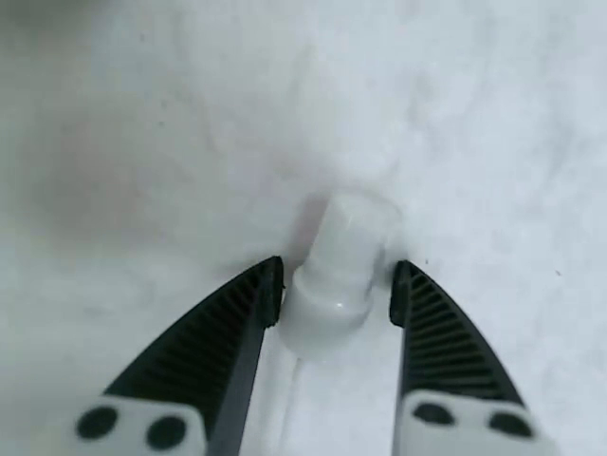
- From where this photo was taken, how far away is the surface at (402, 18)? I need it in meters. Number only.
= 0.114
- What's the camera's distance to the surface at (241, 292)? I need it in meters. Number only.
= 0.118
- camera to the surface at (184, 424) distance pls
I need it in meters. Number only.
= 0.076
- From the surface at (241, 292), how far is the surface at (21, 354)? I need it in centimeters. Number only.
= 11.0
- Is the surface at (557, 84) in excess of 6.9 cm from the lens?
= Yes.
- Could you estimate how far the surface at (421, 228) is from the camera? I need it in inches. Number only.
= 5.6
